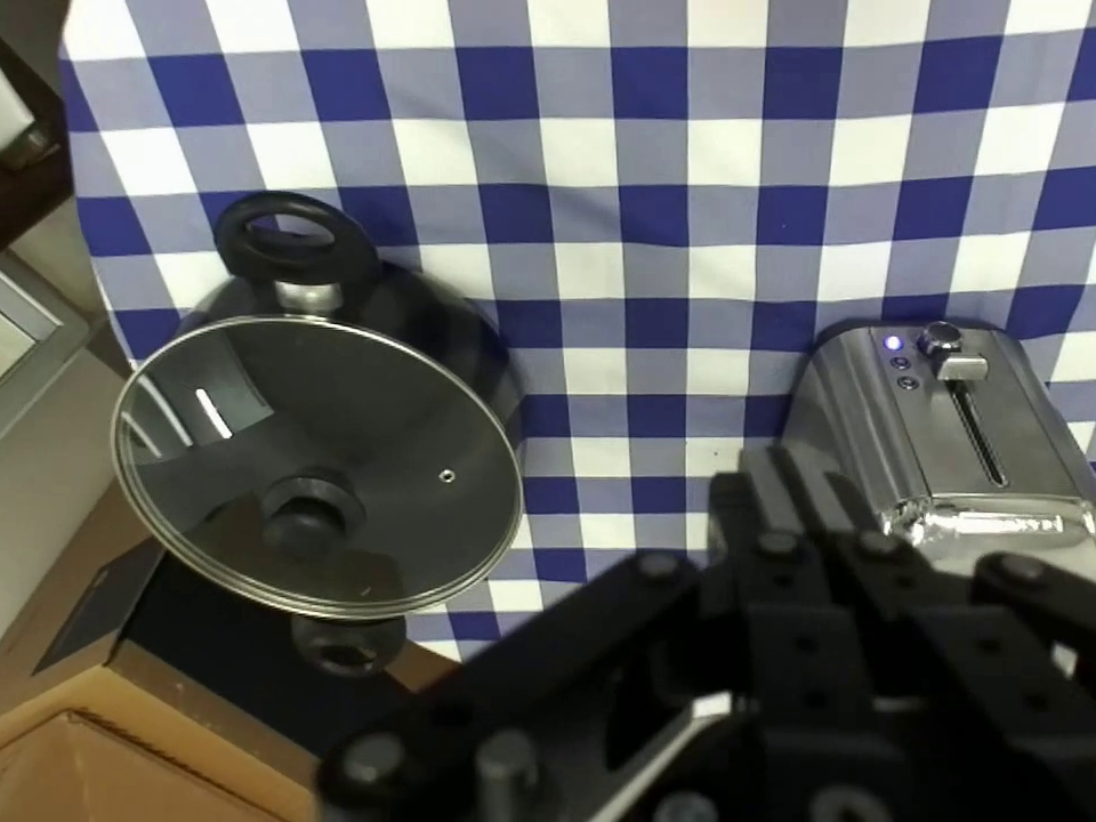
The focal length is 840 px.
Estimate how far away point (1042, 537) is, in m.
0.432
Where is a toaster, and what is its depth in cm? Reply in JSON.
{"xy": [925, 418], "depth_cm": 49.2}
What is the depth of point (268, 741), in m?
0.925
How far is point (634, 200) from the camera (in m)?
0.527
